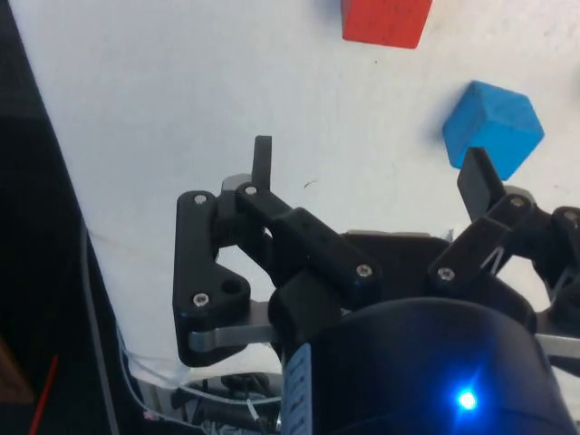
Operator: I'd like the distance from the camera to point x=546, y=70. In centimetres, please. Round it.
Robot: About 42 cm
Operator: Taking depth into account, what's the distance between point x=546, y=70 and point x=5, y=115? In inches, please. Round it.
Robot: About 52 in
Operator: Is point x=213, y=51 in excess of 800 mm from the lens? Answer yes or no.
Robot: No
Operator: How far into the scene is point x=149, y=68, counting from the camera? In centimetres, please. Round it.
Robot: About 43 cm
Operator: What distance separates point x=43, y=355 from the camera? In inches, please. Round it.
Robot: About 40 in
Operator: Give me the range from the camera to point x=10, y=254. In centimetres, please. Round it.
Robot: About 124 cm
